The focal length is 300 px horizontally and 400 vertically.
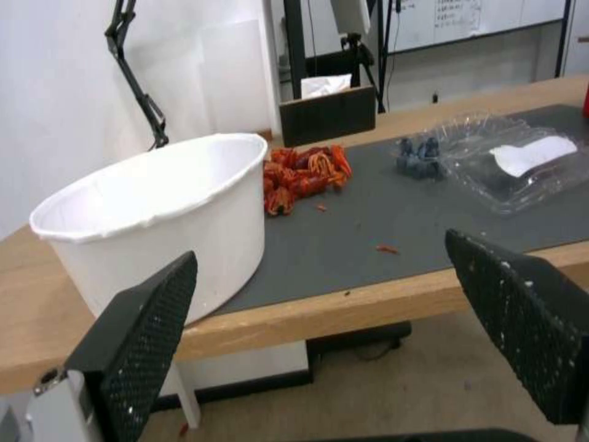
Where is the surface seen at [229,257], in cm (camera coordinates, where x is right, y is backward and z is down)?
(-5.8, -26.9, 2.5)

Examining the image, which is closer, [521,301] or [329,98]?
[521,301]

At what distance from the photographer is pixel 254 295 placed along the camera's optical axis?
0.951 ft

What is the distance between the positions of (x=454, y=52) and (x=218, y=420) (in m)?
3.123

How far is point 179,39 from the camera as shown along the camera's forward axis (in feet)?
2.574

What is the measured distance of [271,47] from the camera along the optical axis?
853 millimetres

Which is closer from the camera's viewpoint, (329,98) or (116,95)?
(329,98)

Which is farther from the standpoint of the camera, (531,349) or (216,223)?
(216,223)

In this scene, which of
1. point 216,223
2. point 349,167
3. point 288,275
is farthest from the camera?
point 349,167

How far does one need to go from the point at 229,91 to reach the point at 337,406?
88.5 cm

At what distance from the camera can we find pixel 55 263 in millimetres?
424

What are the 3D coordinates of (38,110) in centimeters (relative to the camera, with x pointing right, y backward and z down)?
(-70.7, -81.5, -22.8)

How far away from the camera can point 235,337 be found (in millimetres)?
266

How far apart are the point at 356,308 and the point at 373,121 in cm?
54.5

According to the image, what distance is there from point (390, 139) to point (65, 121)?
0.867 meters

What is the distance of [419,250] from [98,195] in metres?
0.357

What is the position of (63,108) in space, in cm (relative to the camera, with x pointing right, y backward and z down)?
(-63.7, -81.6, -23.3)

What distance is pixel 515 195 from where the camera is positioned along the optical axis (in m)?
0.338

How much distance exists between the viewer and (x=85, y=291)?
0.251m

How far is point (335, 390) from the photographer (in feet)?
3.719

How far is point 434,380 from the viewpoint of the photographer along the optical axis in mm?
1097

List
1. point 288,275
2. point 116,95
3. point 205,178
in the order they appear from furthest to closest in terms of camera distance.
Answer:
point 116,95 → point 205,178 → point 288,275

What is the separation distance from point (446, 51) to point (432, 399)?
2690mm
